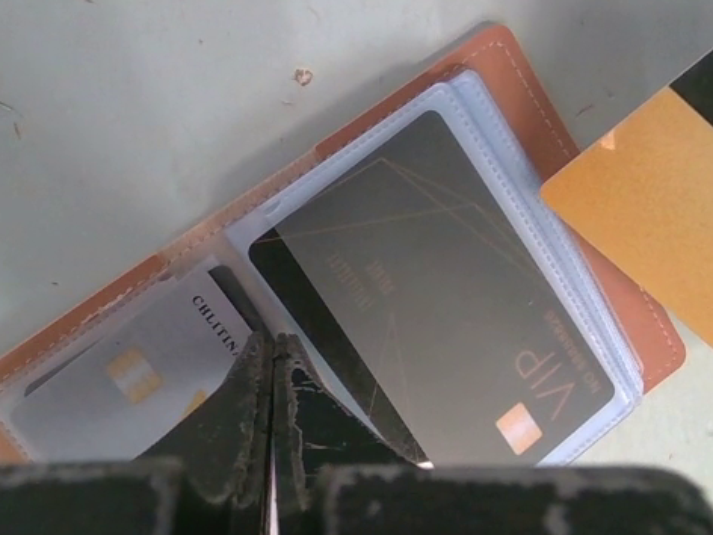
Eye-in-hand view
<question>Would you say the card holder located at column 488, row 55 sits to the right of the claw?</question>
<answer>yes</answer>
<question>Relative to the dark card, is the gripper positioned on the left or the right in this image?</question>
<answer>left</answer>
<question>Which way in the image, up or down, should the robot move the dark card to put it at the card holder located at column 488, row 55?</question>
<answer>up</answer>
